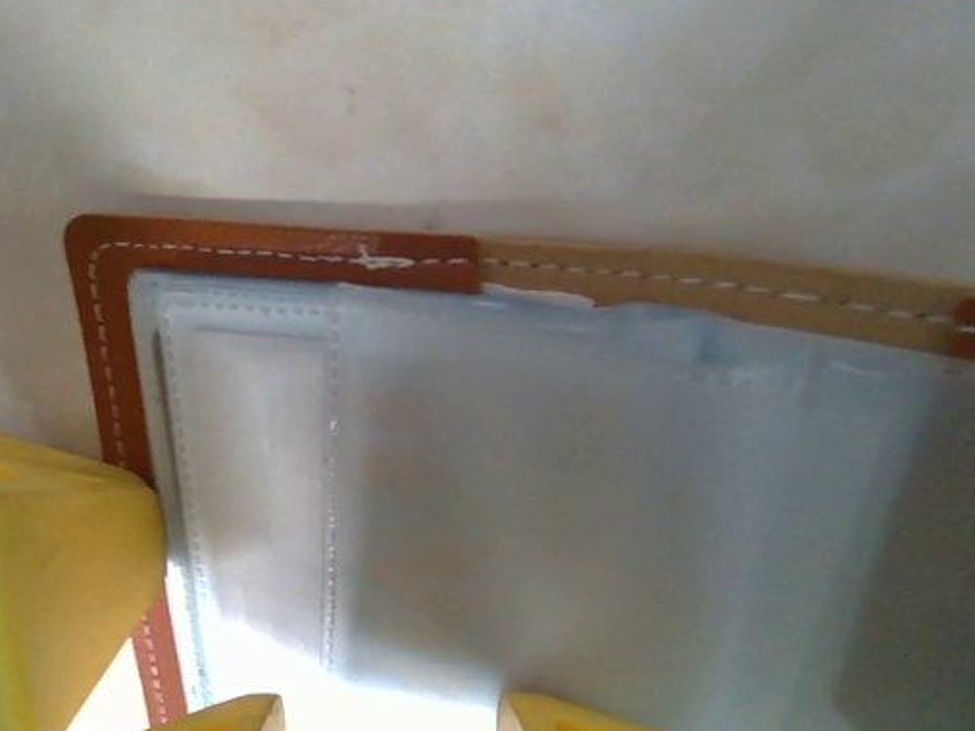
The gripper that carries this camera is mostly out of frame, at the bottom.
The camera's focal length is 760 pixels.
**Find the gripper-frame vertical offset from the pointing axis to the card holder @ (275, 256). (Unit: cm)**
Move 5.2 cm up.

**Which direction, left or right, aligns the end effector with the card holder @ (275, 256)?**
Left, judging by the image.

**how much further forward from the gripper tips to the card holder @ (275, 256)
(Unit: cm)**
The card holder @ (275, 256): 2.6 cm.

